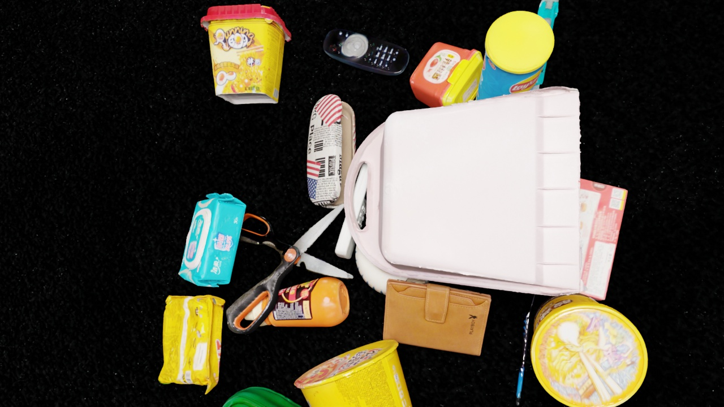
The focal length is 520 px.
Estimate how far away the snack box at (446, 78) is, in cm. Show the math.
Edge pixels: (410, 76), (480, 76)
True span ≈ 10.0 cm
Apparent span = 480 − 410 = 70 px
Depth = focal length × true span ÷ apparent span = 520 × 10.0 ÷ 70 = 74.3 cm
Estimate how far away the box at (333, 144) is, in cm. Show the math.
Edge pixels: (333, 94), (327, 207)
True span ≈ 16.2 cm
Apparent span = √((333 − 327)² + (207 − 94)²) = 113 px
Depth = focal length × true span ÷ apparent span = 520 × 16.2 ÷ 113 = 74.5 cm
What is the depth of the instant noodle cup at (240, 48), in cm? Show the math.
Edge pixels: (246, 4), (246, 104)
True span ≈ 15.0 cm
Apparent span = 104 − 4 = 100 px
Depth = focal length × true span ÷ apparent span = 520 × 15.0 ÷ 100 = 78.0 cm
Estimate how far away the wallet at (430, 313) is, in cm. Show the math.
Edge pixels: (384, 308), (486, 325)
True span ≈ 13.4 cm
Apparent span = √((486 − 384)² + (325 − 308)²) = 103 px
Depth = focal length × true span ÷ apparent span = 520 × 13.4 ÷ 103 = 67.7 cm
